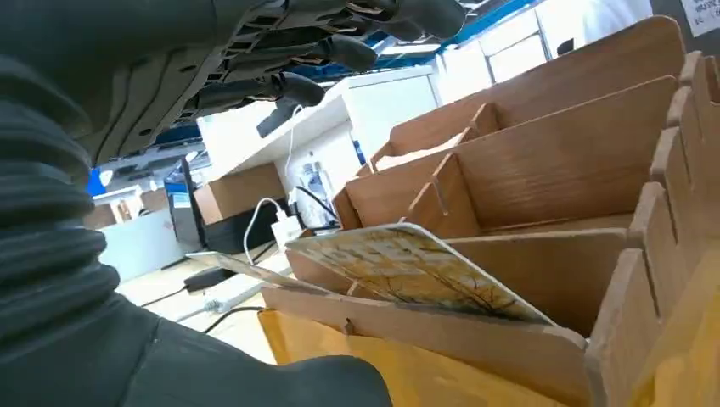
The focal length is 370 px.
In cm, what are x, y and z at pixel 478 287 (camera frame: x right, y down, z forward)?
(2.6, 1.8, 8.6)

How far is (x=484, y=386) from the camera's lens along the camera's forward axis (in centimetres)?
10.5

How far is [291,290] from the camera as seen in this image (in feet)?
0.642

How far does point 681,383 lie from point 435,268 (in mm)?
72

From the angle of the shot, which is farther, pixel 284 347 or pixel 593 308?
pixel 284 347

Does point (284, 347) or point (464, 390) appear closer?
point (464, 390)

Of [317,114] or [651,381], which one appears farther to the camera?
[317,114]

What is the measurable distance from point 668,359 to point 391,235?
7.9cm

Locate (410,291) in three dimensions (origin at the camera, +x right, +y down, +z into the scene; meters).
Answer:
(0.013, 0.024, 0.110)

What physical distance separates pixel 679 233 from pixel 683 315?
23 millimetres

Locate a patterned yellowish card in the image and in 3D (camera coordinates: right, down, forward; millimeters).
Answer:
(412,271), at (11, 16, 92)

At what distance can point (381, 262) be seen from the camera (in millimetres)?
93

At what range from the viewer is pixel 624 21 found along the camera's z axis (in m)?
0.640

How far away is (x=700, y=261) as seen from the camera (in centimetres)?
11.4

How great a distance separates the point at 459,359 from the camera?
0.361ft

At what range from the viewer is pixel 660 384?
86 mm

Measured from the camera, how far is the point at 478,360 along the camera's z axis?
0.342ft
